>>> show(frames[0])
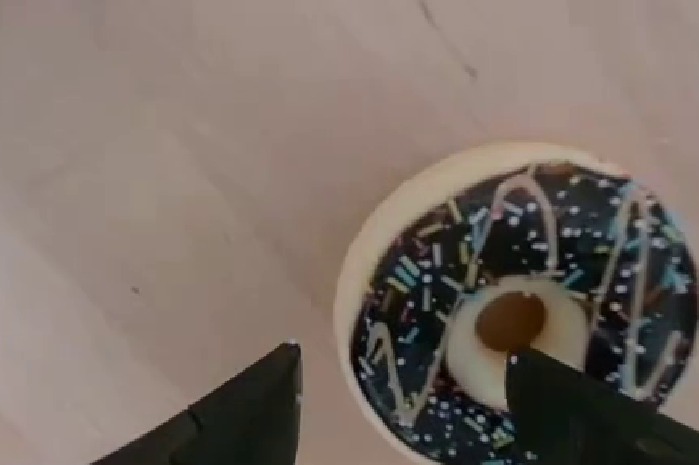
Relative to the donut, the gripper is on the left.
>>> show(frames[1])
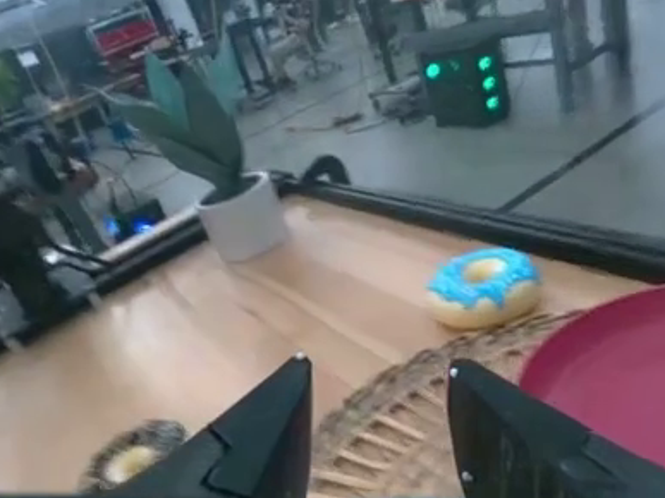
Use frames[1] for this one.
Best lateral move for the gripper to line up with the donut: right.
